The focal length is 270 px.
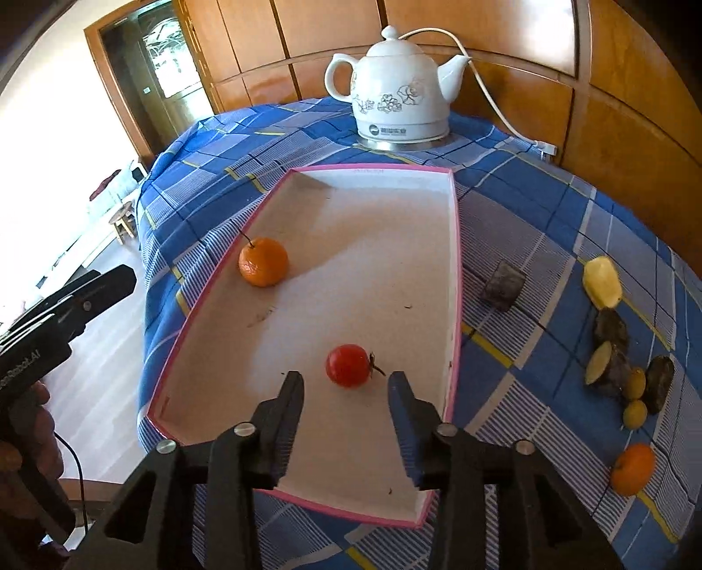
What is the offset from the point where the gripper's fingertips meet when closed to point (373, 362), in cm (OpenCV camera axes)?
(1.7, 0.0, 4.1)

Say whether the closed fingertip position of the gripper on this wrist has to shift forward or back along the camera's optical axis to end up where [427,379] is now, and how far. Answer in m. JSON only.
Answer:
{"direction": "forward", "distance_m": 0.028}

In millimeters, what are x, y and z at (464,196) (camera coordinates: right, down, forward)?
(129, -119, 254)

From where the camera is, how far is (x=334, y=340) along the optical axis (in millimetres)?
184

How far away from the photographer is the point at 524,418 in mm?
134

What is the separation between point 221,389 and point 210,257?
133 millimetres

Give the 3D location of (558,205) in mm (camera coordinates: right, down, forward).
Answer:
(257, -122, 233)

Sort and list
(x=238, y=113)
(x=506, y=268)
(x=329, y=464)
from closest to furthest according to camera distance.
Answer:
(x=329, y=464)
(x=506, y=268)
(x=238, y=113)

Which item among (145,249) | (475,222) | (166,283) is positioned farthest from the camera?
(145,249)

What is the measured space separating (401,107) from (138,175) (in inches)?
85.63

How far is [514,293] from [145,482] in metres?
0.213

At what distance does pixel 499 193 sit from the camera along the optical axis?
25.1 centimetres

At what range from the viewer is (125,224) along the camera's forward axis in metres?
1.370

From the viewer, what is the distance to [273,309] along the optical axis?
208mm

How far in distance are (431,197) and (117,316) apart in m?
1.626

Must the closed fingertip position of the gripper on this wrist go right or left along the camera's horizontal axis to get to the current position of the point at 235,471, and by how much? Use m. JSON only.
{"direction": "left", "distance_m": 0.030}

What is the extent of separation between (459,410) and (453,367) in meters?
0.035

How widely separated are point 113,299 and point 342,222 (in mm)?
206

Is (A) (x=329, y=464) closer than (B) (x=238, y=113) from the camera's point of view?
Yes

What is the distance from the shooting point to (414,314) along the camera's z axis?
7.26 inches

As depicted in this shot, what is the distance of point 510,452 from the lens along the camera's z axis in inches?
2.44

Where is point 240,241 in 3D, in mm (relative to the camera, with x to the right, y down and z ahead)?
(-96, -60, 231)

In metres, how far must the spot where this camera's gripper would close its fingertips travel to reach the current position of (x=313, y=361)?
0.054

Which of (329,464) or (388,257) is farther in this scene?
(388,257)

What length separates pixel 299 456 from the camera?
0.472 ft

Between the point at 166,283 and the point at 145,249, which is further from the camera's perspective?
the point at 145,249

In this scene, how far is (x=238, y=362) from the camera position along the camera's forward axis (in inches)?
7.35
